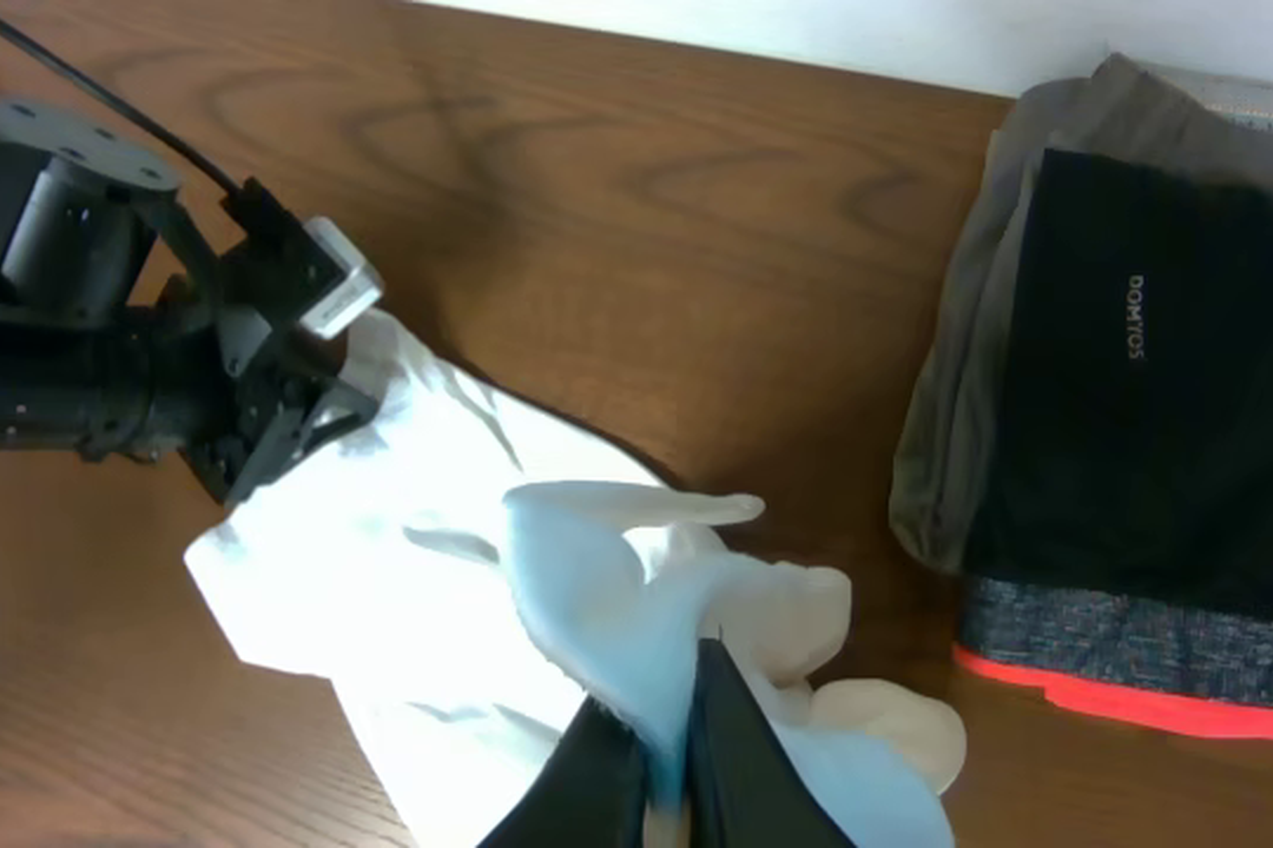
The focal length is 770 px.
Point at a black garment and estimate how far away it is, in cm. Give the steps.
Location: (1212, 460)
Edges: (1197, 607), (1264, 193)
Span in pixels = √((1264 - 1197)² + (607 - 193)²) = 419 px
True span ≈ 19.5 cm
Depth = focal length × true span / span in pixels = 770 × 19.5 / 419 = 35.8 cm
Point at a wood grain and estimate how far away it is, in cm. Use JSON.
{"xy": [654, 220], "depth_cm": 46.9}
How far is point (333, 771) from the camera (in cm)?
40.3
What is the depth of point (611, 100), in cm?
49.3
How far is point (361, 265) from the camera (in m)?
0.344
